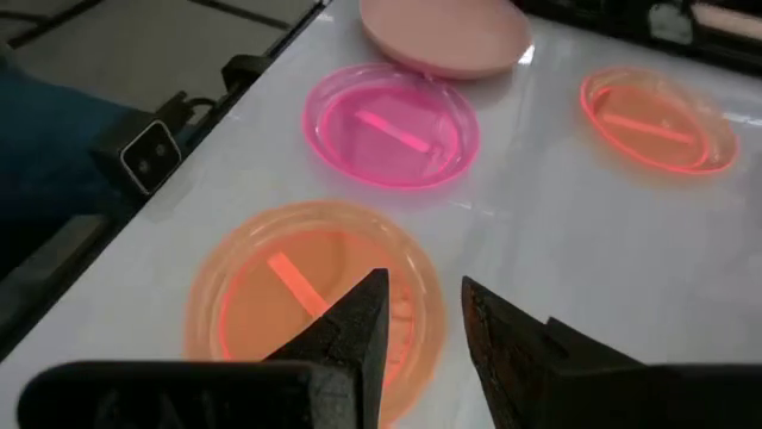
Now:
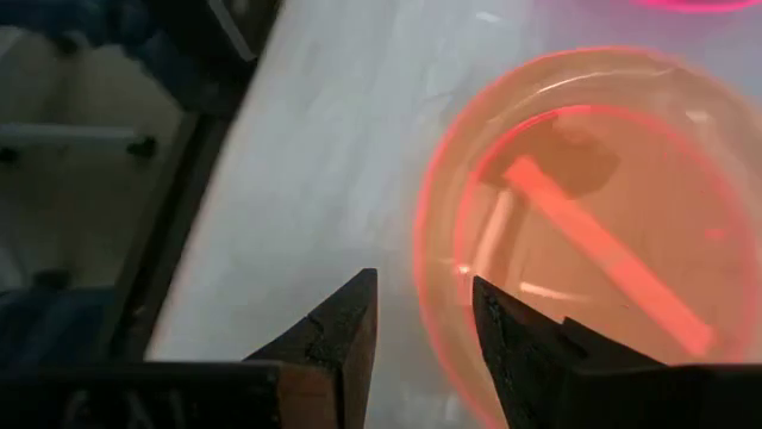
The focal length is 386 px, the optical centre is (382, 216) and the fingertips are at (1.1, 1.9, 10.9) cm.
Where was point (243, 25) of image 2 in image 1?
[143, 177]
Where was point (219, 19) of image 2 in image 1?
[126, 173]
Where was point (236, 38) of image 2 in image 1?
[136, 182]
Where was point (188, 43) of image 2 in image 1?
[113, 182]
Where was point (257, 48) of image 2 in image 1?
[152, 189]
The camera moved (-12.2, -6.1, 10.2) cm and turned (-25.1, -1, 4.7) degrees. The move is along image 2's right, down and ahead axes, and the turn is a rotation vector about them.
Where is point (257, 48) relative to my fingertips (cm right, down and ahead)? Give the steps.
Match in image 1: (152, 189)
Lens distortion: small
Without the rotation = (152, 189) rotated by (25.1, 1, -4.7) degrees = (123, 25)
Disparity in x = 123 - 257 = -134 px
Pixels from centre = 123 - 382 = -259 px
Depth = (focal length * move right - pixels from centre * move ahead) / disparity = (386 * (-12.2) - (-259) * 10.2) / (-134) = (-4709.2 - (-2641.8)) / (-134) = -2067.4 / (-134) = 15.4 cm
Right of the camera = (x - centre x) * depth / focal length = (257 - 382) * 15.4 / 386 = -5.0 cm
Down from the camera = (y - centre y) * depth / focal length = (48 - 216) * 15.4 / 386 = -6.7 cm
From the fingertips = (right, down, depth) - fingertips = (-5.0, -6.7, 15.4) - (1.1, 1.9, 10.9) = (-6.1, -8.6, 4.5) cm
Between the fingers? no
